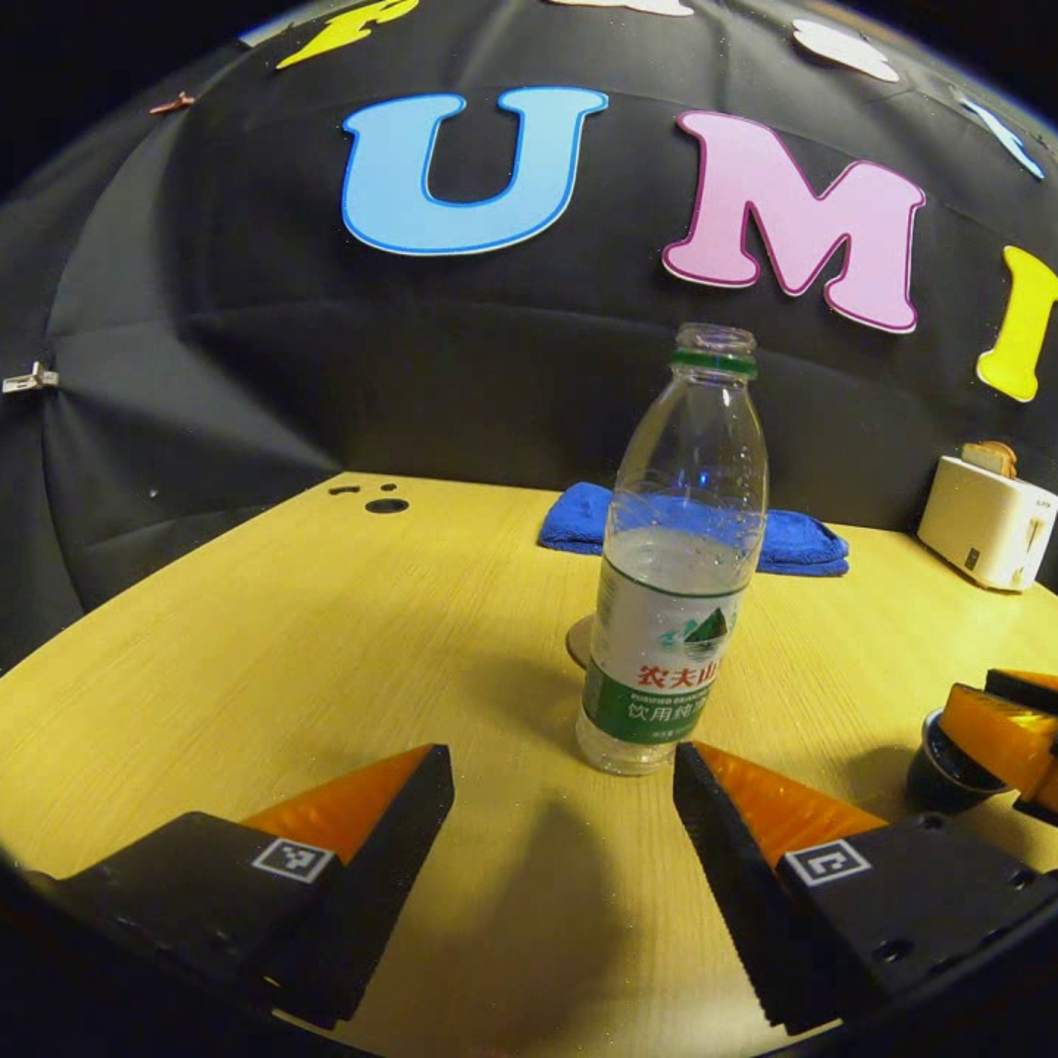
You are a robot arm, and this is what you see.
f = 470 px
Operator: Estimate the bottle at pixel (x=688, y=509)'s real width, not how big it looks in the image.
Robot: 2.2 inches
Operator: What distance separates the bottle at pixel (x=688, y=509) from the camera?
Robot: 5.9 inches
